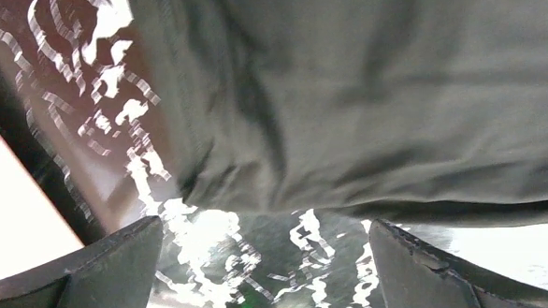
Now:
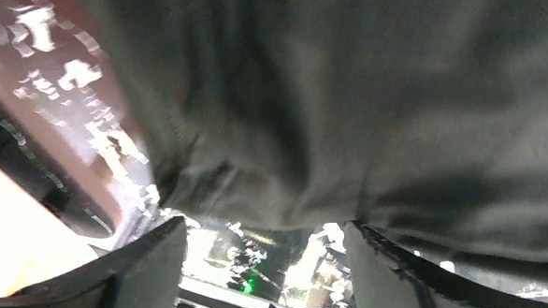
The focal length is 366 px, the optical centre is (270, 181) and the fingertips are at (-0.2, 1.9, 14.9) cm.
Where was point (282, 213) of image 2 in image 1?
[269, 195]
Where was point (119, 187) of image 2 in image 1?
[140, 207]
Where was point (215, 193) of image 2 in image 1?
[222, 189]
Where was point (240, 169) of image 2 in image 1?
[240, 167]
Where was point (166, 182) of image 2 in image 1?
[187, 184]
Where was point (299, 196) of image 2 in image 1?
[282, 180]
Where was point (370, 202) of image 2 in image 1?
[328, 184]
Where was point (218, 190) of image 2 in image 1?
[225, 186]
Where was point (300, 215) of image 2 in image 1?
[283, 198]
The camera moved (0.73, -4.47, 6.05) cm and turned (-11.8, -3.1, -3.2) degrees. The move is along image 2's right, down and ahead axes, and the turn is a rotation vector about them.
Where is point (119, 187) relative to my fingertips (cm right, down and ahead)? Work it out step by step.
In image 1: (140, 207)
Lens distortion: small
With the camera's turn undone = (140, 207) rotated by (11.8, 3.1, 3.2) degrees = (162, 125)
Disparity in y = 125 − 187 = -62 px
Pixels from centre = 125 − 181 = -56 px
Depth = (focal length × move down − pixels from centre × move ahead) / disparity = (366 × (-4.47) − (-56) × 6.05) / (-62) = (-1636.02 − (-338.8)) / (-62) = -1297.22 / (-62) = 20.9 cm
Right of the camera = (x − centre x) × depth / focal length = (119 − 270) × 20.9 / 366 = -8.6 cm
Down from the camera = (y − centre y) × depth / focal length = (187 − 181) × 20.9 / 366 = 0.3 cm
Offset = (right, down, depth) − fingertips = (-8.6, 0.3, 20.9) − (-0.2, 1.9, 14.9) = (-8.4, -1.6, 6.0) cm
Between the fingers? no
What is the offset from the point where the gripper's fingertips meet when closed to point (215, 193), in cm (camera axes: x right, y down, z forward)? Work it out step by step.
In image 1: (222, 189)
Lens distortion: small
With the camera's turn undone = (222, 189) rotated by (11.8, 3.1, 3.2) degrees = (243, 111)
Disparity in y = 111 − 193 = -82 px
Pixels from centre = 111 − 181 = -70 px
Depth = (focal length × move down − pixels from centre × move ahead) / disparity = (366 × (-4.47) − (-70) × 6.05) / (-82) = (-1636.02 − (-423.5)) / (-82) = -1212.52 / (-82) = 14.8 cm
Right of the camera = (x − centre x) × depth / focal length = (215 − 270) × 14.8 / 366 = -2.2 cm
Down from the camera = (y − centre y) × depth / focal length = (193 − 181) × 14.8 / 366 = 0.5 cm
Offset = (right, down, depth) − fingertips = (-2.2, 0.5, 14.8) − (-0.2, 1.9, 14.9) = (-2.0, -1.4, -0.1) cm
Between the fingers? maybe
